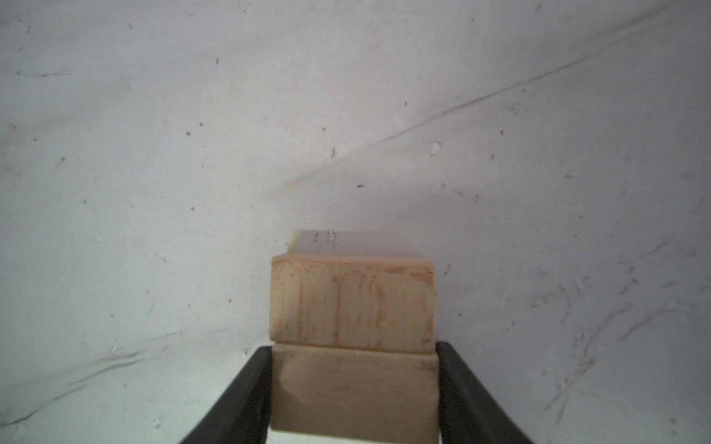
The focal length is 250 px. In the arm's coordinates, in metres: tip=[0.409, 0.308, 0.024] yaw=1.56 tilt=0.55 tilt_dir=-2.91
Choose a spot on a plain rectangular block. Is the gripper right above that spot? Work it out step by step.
Plain rectangular block: at (354, 387)
Spot straight below the gripper: (353, 360)
Offset right in the picture ≈ 0.003 m
Offset up in the picture ≈ -0.002 m
Picture right, in the arm's axes = (cos(yaw), sin(yaw)) = (cos(1.56), sin(1.56)) = (0.011, 1.000)
Picture up, in the arm's axes = (-sin(yaw), cos(yaw)) = (-1.000, 0.011)
Move = offset right × picture right + offset up × picture up = 0.003 × (0.011, 1.000) + (-0.002) × (-1.000, 0.011) = (0.002, 0.003) m
New position = tip + move = (0.409, 0.308) + (0.002, 0.003) = (0.411, 0.311) m
Distance to move = √(0.002² + 0.003²) = 0.004 m
Lined up (within 0.02 m)? 0.004 < 0.02, so yes
